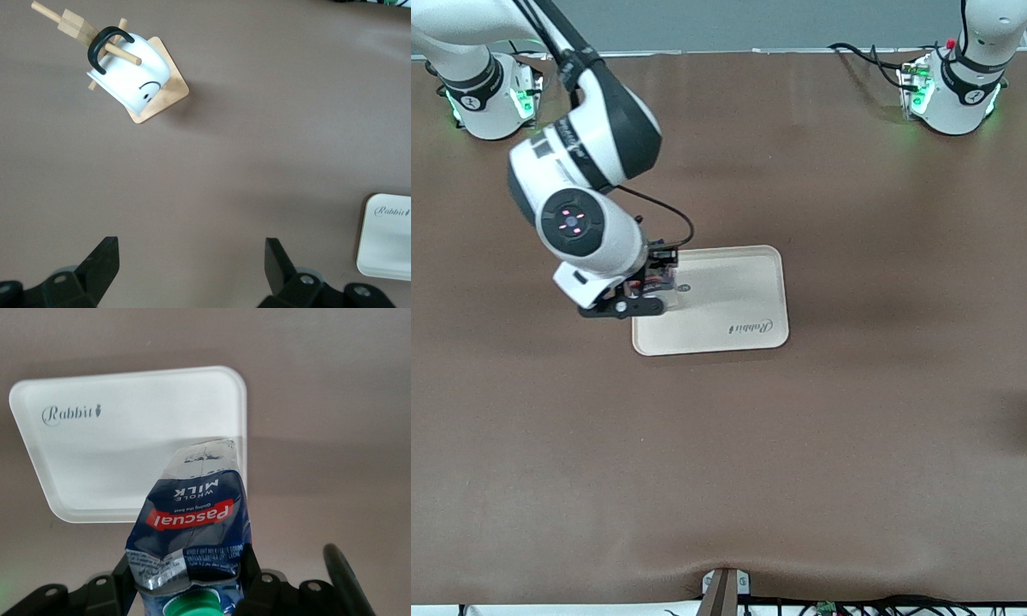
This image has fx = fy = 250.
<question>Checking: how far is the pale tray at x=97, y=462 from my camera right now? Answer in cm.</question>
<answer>35.5 centimetres.</answer>
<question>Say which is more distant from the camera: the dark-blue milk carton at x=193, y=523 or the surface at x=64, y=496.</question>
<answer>The surface at x=64, y=496.</answer>
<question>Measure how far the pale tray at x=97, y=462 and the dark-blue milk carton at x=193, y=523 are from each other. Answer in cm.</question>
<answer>25.9 centimetres.</answer>
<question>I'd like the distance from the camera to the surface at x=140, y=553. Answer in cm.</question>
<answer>13.0 centimetres.</answer>
